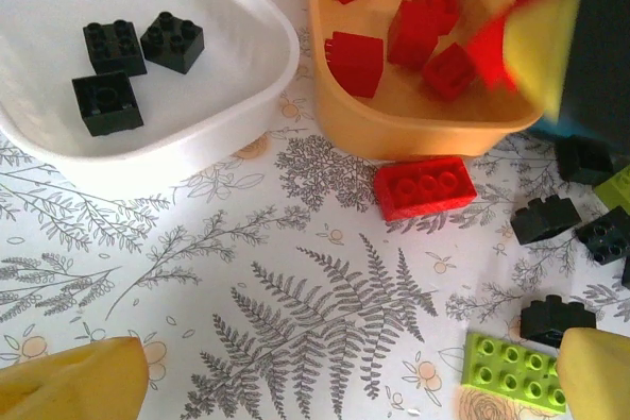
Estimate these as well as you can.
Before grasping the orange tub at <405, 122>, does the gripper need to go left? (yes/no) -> No.
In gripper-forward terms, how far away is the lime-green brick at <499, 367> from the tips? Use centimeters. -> ~11.0 cm.
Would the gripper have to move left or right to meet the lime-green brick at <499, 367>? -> Right.
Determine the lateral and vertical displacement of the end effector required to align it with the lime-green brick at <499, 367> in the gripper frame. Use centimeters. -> 9.2 cm to the right; 12.5 cm down.
